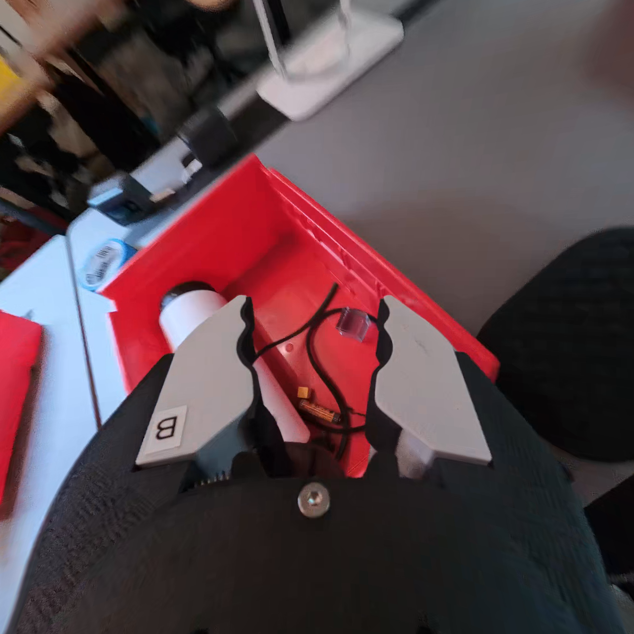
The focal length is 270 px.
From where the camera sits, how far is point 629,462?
183 mm

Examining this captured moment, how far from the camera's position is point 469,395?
74mm

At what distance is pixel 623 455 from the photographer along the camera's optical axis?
174mm

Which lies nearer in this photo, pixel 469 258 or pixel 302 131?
pixel 469 258

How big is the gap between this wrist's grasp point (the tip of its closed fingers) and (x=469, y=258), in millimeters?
202

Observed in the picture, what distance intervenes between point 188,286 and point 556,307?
0.339 metres

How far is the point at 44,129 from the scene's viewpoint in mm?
1191

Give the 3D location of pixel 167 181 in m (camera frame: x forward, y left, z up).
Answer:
(0.493, 0.278, 0.252)

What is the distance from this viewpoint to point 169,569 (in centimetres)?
4.1

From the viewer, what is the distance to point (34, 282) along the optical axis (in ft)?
1.685

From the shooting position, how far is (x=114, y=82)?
6.164ft

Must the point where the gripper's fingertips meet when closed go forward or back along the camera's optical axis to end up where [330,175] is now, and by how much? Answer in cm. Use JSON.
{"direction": "forward", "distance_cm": 22.2}

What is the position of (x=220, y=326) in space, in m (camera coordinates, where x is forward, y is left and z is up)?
(0.102, 0.037, -0.004)

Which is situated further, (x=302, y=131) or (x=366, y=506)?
(x=302, y=131)

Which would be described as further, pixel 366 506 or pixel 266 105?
pixel 266 105

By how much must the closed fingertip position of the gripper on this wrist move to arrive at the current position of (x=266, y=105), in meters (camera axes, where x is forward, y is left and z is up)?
(0.331, 0.090, 0.367)

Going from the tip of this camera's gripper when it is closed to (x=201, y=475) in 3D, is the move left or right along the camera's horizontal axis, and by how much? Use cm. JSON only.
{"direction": "left", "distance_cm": 2.6}

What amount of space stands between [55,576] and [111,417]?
3.3 centimetres

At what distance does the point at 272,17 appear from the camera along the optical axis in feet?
5.234

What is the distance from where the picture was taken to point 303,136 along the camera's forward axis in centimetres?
41.3

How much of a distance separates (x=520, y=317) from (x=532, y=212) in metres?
0.122

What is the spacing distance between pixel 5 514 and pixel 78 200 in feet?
7.956

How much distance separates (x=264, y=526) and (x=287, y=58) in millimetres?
702

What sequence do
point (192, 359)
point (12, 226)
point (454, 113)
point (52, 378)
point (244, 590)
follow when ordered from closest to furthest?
point (244, 590)
point (192, 359)
point (454, 113)
point (52, 378)
point (12, 226)

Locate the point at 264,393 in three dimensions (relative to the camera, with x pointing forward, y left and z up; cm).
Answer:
(22.4, 4.5, -6.4)

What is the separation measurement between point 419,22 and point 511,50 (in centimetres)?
16.8

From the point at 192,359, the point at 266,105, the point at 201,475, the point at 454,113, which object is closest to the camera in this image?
the point at 201,475
